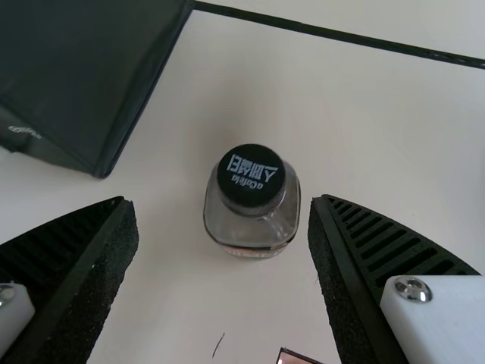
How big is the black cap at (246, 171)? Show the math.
Actual size: about 3.6 cm
Edges: (227, 152), (273, 198)
Apparent size = sqrt((273 - 227)^2 + (198 - 152)^2) = 65 px
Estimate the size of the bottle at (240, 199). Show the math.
Actual size: about 6.2 cm
Edges: (205, 197), (299, 204)
Apparent size = sqrt((299 - 205)^2 + (204 - 197)^2) = 94 px
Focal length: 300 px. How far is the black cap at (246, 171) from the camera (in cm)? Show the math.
Distance from the camera = focal length * actual size / apparent size = 300 * 3.6 / 65 = 16.6 cm
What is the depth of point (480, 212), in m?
0.31
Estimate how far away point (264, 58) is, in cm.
38.7
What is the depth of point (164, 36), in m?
0.38
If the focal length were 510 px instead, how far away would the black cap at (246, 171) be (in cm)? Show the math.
Distance from the camera = focal length * actual size / apparent size = 510 * 3.6 / 65 = 28.2 cm
